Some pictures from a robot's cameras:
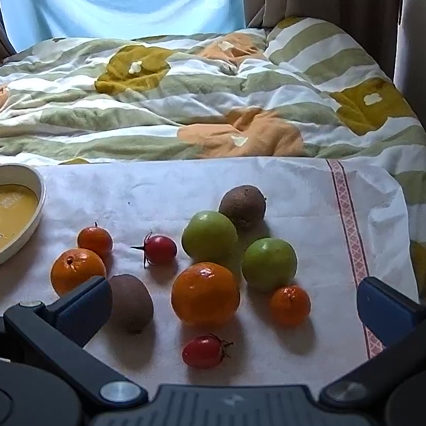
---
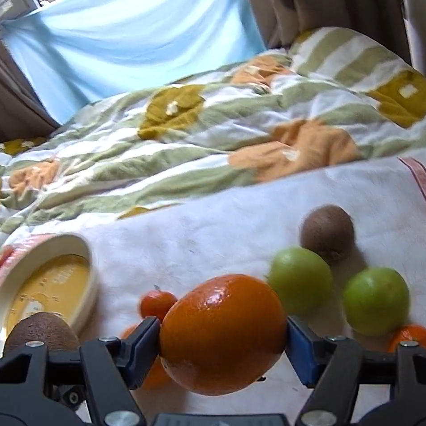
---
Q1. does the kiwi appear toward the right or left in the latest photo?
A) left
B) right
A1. B)

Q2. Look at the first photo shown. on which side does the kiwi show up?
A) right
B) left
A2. B)

